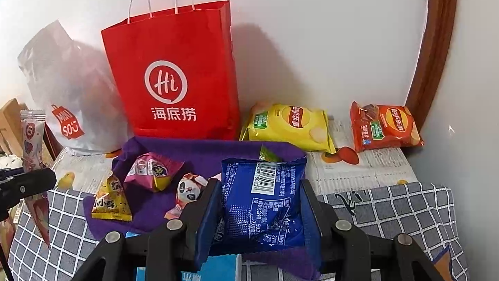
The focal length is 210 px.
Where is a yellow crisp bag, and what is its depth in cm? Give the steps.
Location: (289, 125)
Opposite edges: (248, 120), (329, 133)
Apparent size = √((329 − 248)² + (133 − 120)²) = 82 px
Physical size ≈ 16.7 cm
Distance from the camera = focal length × physical size / apparent size = 210 × 16.7 / 82 = 42.8 cm
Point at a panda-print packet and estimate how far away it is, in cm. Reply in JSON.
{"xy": [189, 189], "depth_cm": 27.2}
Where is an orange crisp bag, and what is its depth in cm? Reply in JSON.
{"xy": [384, 125], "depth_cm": 42.5}
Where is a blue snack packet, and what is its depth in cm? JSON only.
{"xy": [263, 203], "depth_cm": 10.2}
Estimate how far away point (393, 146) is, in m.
0.427
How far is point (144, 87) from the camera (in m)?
0.339
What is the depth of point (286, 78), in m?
0.462
